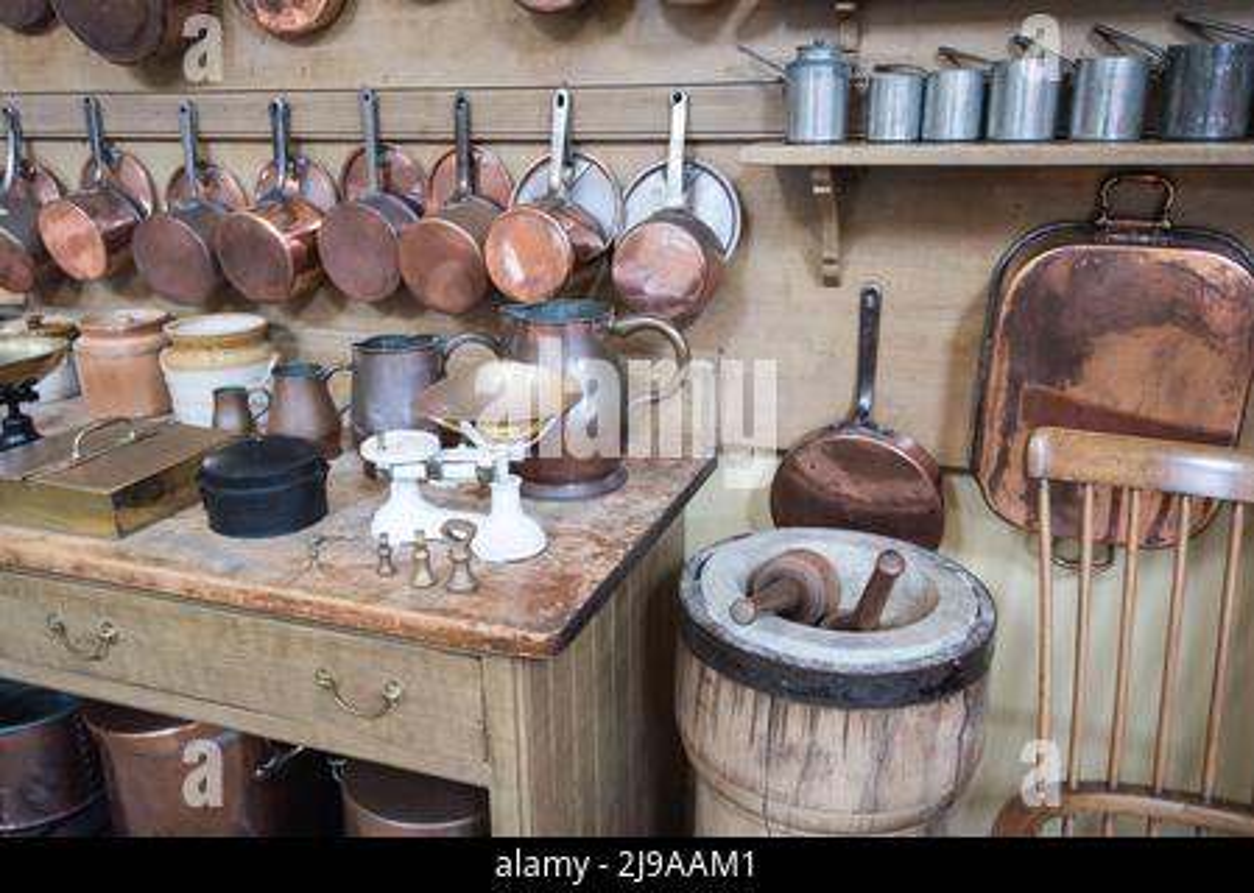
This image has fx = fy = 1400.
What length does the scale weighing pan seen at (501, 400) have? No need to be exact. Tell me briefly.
25 cm or so.
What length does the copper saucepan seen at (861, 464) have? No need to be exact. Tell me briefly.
43 cm or so.
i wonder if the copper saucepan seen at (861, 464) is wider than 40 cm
Nope
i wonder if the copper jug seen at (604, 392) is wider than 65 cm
Nope
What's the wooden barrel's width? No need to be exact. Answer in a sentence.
That'd be about 45 cm.
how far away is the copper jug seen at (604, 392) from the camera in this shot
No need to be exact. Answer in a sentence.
I'd say 231 cm.
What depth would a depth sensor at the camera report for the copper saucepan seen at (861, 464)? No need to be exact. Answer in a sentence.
It's 249 cm away.
